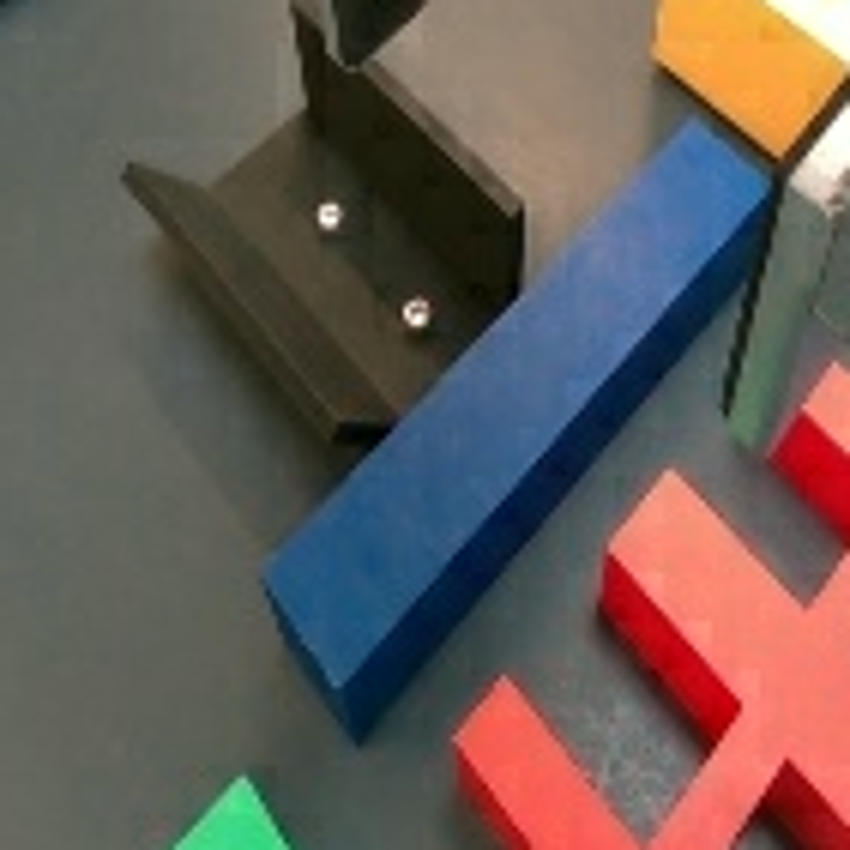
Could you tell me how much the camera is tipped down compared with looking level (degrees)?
58
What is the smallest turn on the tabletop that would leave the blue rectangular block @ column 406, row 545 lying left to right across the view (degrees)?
42
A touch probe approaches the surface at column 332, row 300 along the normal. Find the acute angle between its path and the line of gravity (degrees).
1
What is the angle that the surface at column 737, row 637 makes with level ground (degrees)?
0
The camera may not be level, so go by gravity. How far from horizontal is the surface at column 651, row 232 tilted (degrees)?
1
